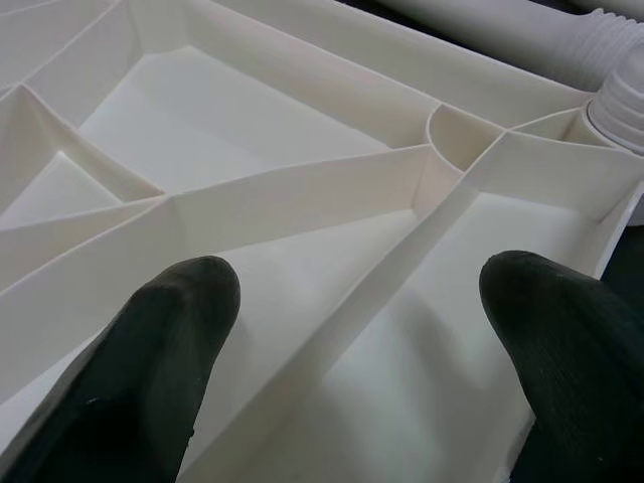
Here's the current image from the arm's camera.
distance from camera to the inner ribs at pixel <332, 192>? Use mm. 160
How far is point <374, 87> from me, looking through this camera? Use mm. 189
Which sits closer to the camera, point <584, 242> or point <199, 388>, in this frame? point <199, 388>
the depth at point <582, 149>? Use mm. 149
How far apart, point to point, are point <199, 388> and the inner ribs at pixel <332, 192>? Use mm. 97
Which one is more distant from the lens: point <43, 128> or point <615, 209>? point <43, 128>
